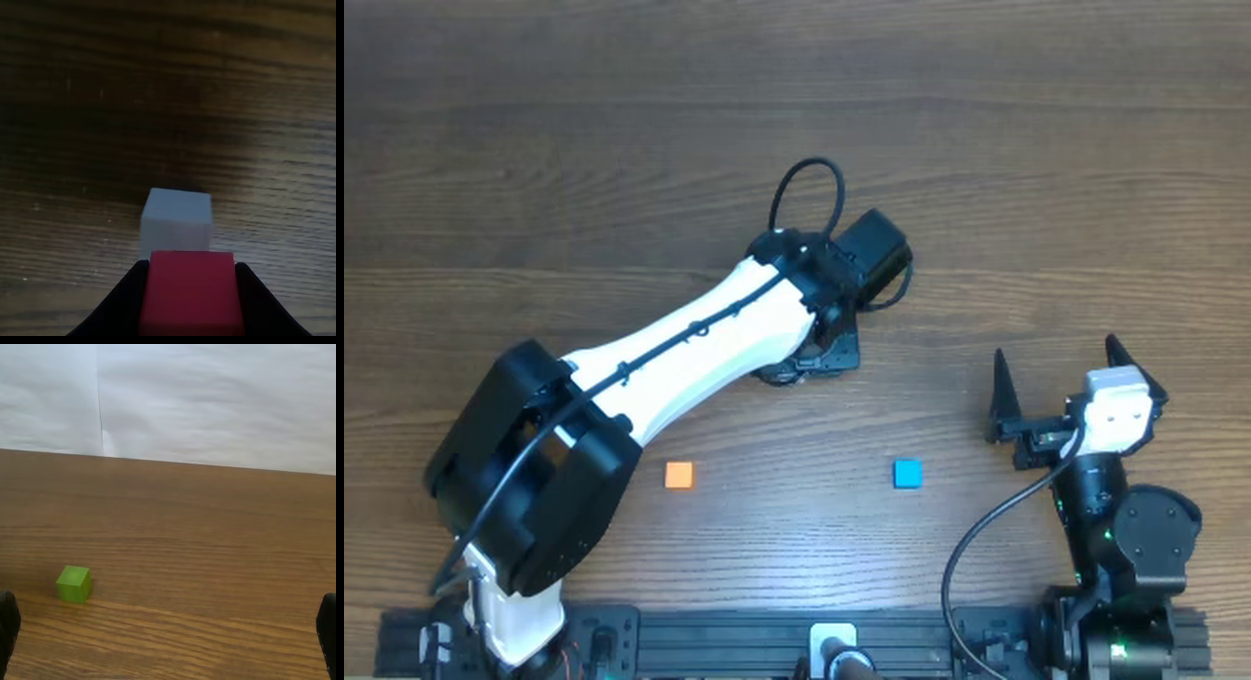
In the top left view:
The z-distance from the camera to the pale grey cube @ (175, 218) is 110 mm.
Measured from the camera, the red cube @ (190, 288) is 79 mm away.
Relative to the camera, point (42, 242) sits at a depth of 146 mm.
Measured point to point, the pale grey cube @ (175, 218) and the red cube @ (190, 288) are 34 mm apart.
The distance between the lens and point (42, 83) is 123 mm.
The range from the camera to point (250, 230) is 135 mm.
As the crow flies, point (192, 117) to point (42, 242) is 92 mm.
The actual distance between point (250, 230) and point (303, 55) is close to 76 mm.
